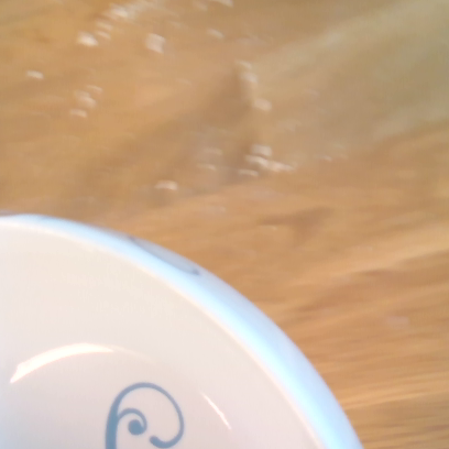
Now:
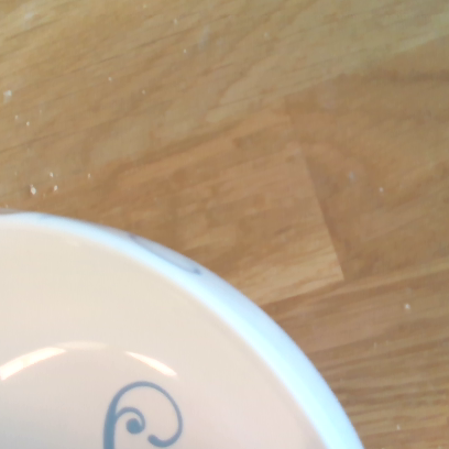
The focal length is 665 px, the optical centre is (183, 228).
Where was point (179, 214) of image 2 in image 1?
[436, 172]
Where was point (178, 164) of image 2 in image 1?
[437, 137]
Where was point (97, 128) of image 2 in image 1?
[375, 112]
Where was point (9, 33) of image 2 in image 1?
[314, 49]
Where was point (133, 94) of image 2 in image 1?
[404, 88]
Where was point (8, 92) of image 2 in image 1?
[310, 89]
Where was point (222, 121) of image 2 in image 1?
out of view
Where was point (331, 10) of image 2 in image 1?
out of view
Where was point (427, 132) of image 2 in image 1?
out of view
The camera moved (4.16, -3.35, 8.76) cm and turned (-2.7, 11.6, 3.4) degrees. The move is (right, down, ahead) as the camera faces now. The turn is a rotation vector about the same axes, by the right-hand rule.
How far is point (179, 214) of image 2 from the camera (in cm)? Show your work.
Same point in image 1: (436, 172)
Lens distortion: small
Without the rotation = (436, 172) rotated by (2.7, -11.6, -3.4) degrees = (288, 134)
Disparity in x = 288 - 179 = 109 px
Pixels from centre = 288 - 183 = 105 px
Depth = (focal length × move right - pixels from centre × move ahead) / disparity = (665 × 4.16 - 105 × 8.76) / 109 = (2766.4 - 919.8) / 109 = 1846.6 / 109 = 16.9 cm
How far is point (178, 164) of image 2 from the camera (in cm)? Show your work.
Same point in image 1: (437, 137)
Lens distortion: small
Without the rotation = (437, 137) rotated by (2.7, -11.6, -3.4) degrees = (287, 100)
Disparity in x = 287 - 178 = 109 px
Pixels from centre = 287 - 183 = 104 px
Depth = (focal length × move right - pixels from centre × move ahead) / disparity = (665 × 4.16 - 104 × 8.76) / 109 = (2766.4 - 911.04) / 109 = 1855.36 / 109 = 17.0 cm
